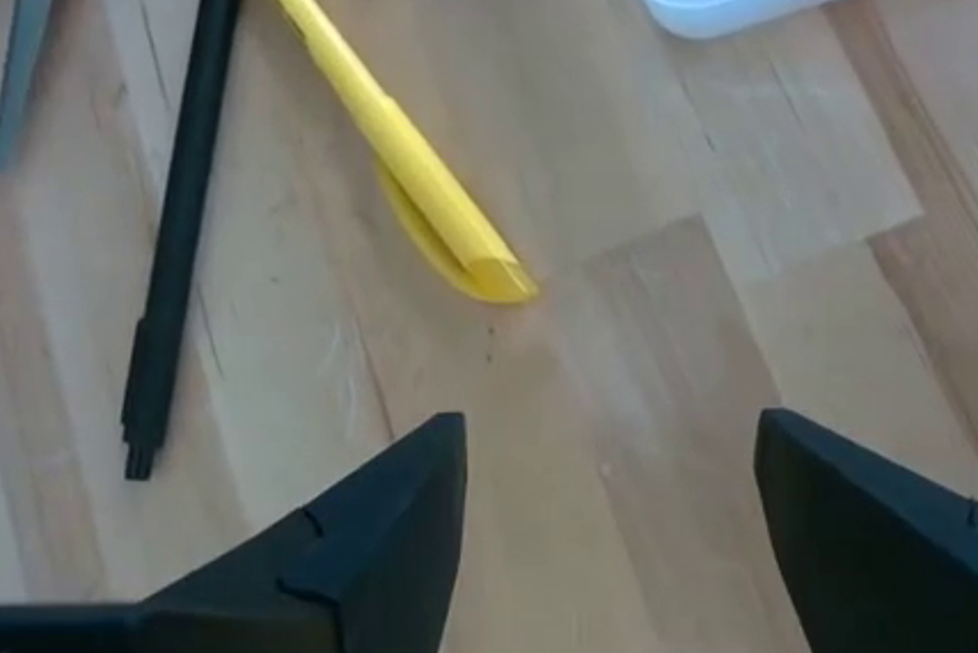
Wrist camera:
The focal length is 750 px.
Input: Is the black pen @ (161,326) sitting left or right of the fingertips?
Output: Left.
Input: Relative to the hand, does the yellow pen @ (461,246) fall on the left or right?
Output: Left.
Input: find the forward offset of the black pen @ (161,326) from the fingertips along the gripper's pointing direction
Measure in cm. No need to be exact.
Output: 8 cm.
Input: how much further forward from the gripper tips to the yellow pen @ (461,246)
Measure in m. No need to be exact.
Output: 0.07 m.
